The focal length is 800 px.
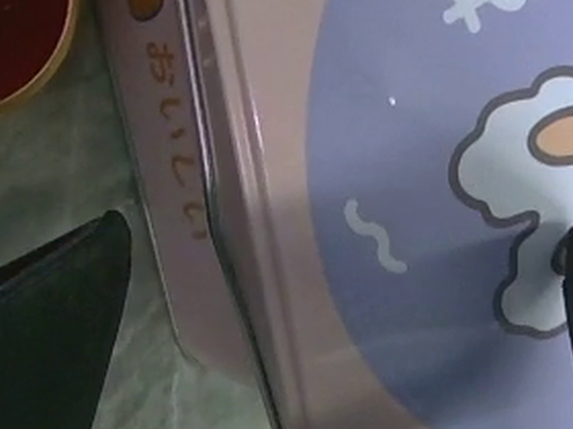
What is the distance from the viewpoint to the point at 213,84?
0.384 feet

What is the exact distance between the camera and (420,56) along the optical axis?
0.403 feet

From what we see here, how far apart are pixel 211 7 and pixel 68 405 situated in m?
0.064

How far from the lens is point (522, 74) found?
0.420 ft

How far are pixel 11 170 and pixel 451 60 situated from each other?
123 mm

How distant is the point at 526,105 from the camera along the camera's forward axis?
130 millimetres

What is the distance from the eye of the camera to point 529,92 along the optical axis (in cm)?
13.0

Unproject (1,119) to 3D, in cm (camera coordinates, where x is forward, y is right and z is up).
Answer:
(20.0, -6.8, 2.3)

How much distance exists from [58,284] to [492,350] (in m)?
0.076

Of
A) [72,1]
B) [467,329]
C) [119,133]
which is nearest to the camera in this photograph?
[467,329]

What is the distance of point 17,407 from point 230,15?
2.34 inches

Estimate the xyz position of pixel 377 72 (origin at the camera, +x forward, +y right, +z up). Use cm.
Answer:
(12.2, 1.4, 2.2)

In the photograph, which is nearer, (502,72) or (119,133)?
(502,72)

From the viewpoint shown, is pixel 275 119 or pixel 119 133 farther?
pixel 119 133

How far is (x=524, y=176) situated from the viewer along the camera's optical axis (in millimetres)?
135

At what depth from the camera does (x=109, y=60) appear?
21.3 cm

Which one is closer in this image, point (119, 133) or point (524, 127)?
point (524, 127)

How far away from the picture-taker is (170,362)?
245 mm

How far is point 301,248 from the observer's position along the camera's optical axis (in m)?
0.127

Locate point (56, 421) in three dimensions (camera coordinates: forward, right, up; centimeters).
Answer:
(12.5, -3.3, -3.0)

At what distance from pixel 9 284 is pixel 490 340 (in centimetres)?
8.2

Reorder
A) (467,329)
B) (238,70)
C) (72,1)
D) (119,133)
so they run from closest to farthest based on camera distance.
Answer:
(238,70) → (467,329) → (72,1) → (119,133)
